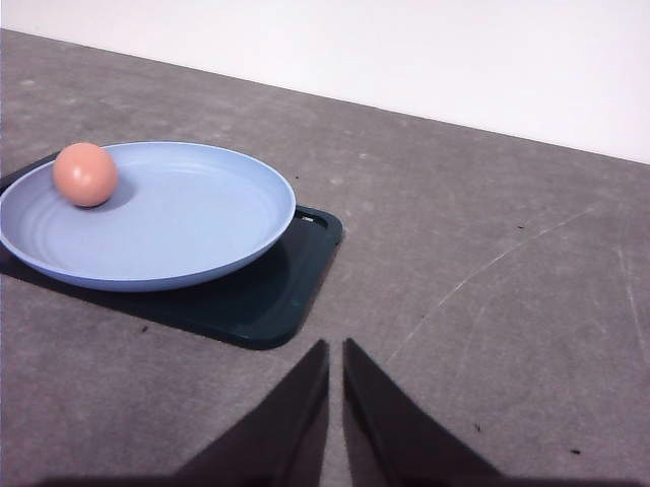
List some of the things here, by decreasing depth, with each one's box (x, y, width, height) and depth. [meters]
1. light blue plate: [0, 142, 296, 149], 0.364 m
2. orange ball: [53, 142, 65, 65], 0.335 m
3. black tray: [0, 154, 342, 195], 0.297 m

